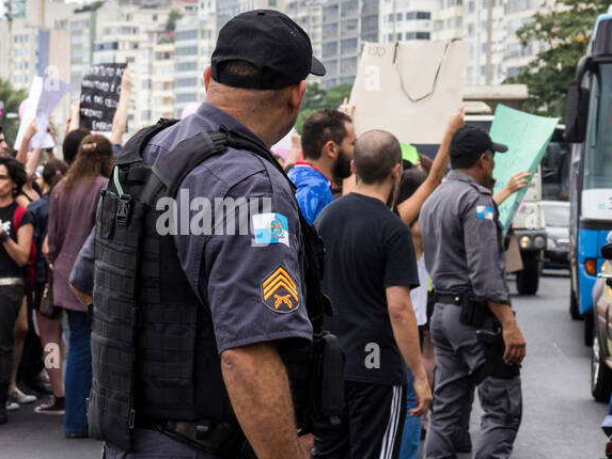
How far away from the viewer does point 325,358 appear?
3909mm

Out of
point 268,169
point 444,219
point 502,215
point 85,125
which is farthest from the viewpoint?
point 85,125

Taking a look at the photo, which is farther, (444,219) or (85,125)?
(85,125)

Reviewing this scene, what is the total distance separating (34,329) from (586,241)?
6.33m

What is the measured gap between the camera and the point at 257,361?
12.2ft

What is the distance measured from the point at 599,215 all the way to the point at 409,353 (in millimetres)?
10122

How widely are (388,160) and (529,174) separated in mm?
2911

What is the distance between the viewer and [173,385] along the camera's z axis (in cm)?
383

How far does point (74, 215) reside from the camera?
461 inches

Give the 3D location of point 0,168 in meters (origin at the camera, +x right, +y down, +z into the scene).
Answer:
(-2.20, -0.44, 12.42)

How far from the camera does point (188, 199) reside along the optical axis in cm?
381

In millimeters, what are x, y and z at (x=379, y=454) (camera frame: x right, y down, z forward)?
(295, 901, 6964)

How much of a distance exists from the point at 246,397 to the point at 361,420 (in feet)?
10.8

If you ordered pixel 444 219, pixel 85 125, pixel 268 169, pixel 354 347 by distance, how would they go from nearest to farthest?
pixel 268 169 < pixel 354 347 < pixel 444 219 < pixel 85 125

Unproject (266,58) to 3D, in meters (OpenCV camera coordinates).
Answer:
(-0.09, -0.39, 3.98)

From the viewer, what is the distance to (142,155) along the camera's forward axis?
401 centimetres

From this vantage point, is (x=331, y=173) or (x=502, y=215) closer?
(x=331, y=173)

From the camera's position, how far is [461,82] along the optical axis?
14187mm

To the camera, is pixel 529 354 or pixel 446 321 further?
pixel 529 354

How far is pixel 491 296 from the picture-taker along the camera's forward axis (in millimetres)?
8532

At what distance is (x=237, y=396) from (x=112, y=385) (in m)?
0.34

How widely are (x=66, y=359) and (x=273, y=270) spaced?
26.8 feet

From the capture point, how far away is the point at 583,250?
17547 mm
